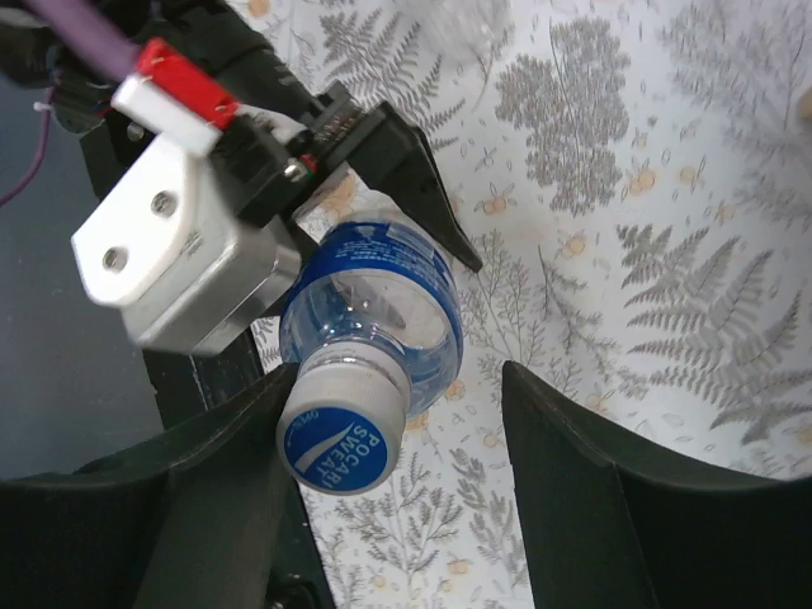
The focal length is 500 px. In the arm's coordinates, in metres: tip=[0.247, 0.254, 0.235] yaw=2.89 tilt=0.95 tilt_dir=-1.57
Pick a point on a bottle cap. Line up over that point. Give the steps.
Bottle cap: pixel (343, 424)
Going straight down, the gripper lands at: (401, 374)
Gap right in the image: about 0.000 m
Gap up in the image: about -0.007 m
Image right, in the arm's axes = (cos(yaw), sin(yaw)) = (cos(2.89), sin(2.89)) = (-0.969, 0.249)
Image up, in the arm's axes = (-sin(yaw), cos(yaw)) = (-0.249, -0.969)
Move = gap right * image right + gap up * image up = 0.000 * (-0.969, 0.249) + (-0.007) * (-0.249, -0.969) = (0.002, 0.007) m
Goal = tip + move = (0.247, 0.254) + (0.002, 0.007) = (0.249, 0.261) m
Distance to move = sqrt(0.002^2 + 0.007^2) = 0.007 m
Lined up before moving (within 0.02 m)? 0.007 < 0.02, so yes
